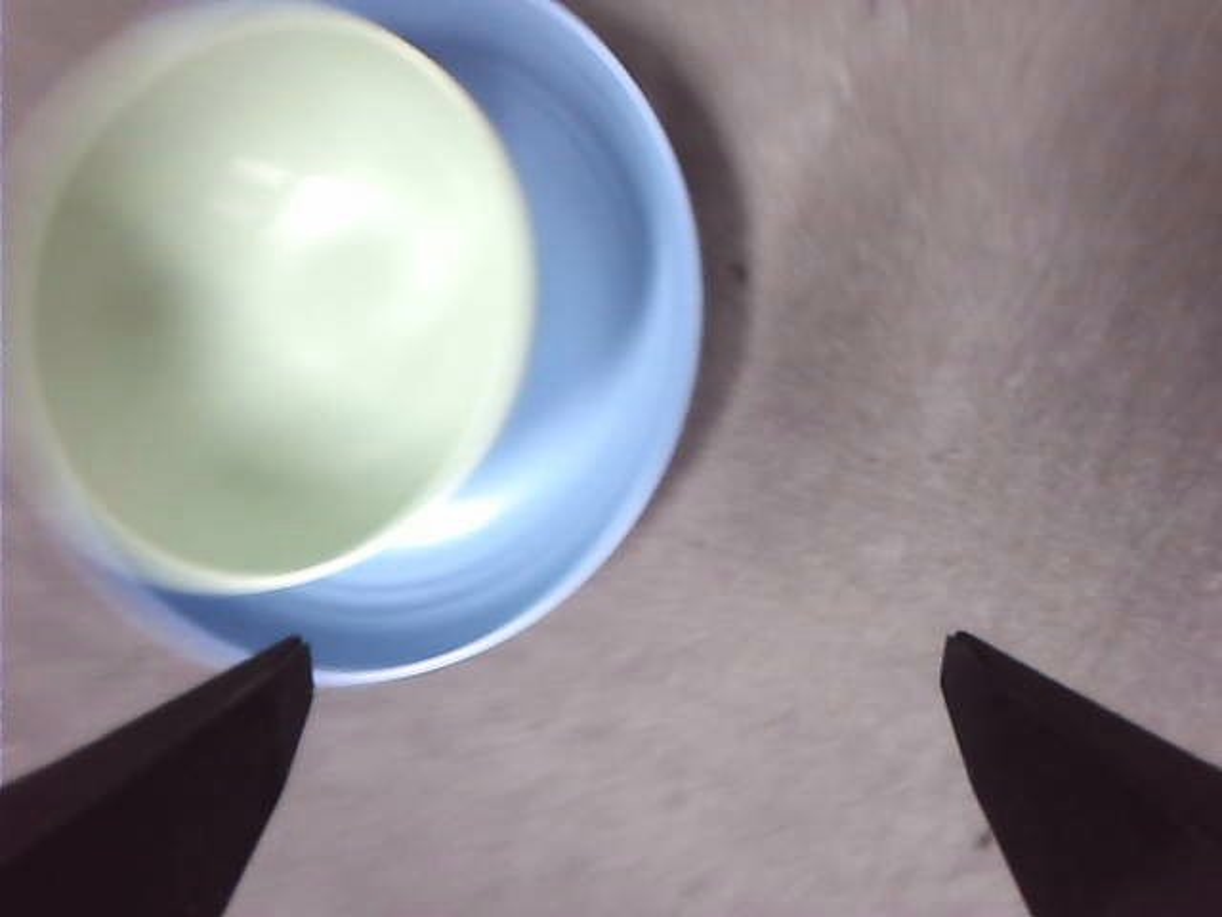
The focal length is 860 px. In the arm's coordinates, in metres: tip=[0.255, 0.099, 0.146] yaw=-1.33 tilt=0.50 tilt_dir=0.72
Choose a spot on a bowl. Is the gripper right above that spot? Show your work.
Bowl: pixel (270, 285)
Going straight down, the gripper lands at: (733, 592)
Gap right in the image ≈ -0.138 m
Gap up in the image ≈ 0.089 m
Image right, in the arm's axes = (cos(yaw), sin(yaw)) = (cos(-1.33), sin(-1.33)) = (0.238, -0.971)
Image up, in the arm's axes = (-sin(yaw), cos(yaw)) = (0.971, 0.238)
Move = gap right · image right + gap up · image up = -0.138 · (0.238, -0.971) + 0.089 · (0.971, 0.238) = (0.054, 0.155) m
Target = tip + move = (0.255, 0.099) + (0.054, 0.155) = (0.309, 0.254) m
Distance to move = √(0.054² + 0.155²) = 0.164 m
Lined up (within 0.02 m)? 0.164 ≥ 0.02, so no
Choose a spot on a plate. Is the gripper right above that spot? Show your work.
Plate: pixel (590, 323)
Going straight down, the gripper lands at: (733, 592)
Gap right in the image ≈ -0.040 m
Gap up in the image ≈ 0.076 m
Image right, in the arm's axes = (cos(yaw), sin(yaw)) = (cos(-1.33), sin(-1.33)) = (0.238, -0.971)
Image up, in the arm's axes = (-sin(yaw), cos(yaw)) = (0.971, 0.238)
Move = gap right · image right + gap up · image up = -0.040 · (0.238, -0.971) + 0.076 · (0.971, 0.238) = (0.064, 0.057) m
Target = tip + move = (0.255, 0.099) + (0.064, 0.057) = (0.319, 0.156) m
Distance to move = √(0.064² + 0.057²) = 0.086 m
Lined up (within 0.02 m)? 0.086 ≥ 0.02, so no
